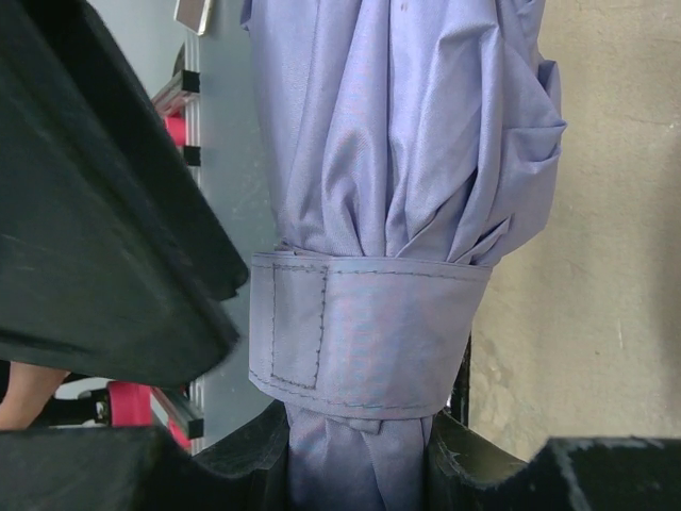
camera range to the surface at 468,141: 84 mm
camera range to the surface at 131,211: 69 mm
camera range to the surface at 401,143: 85 mm
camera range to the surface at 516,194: 90 mm
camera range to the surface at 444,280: 88 mm
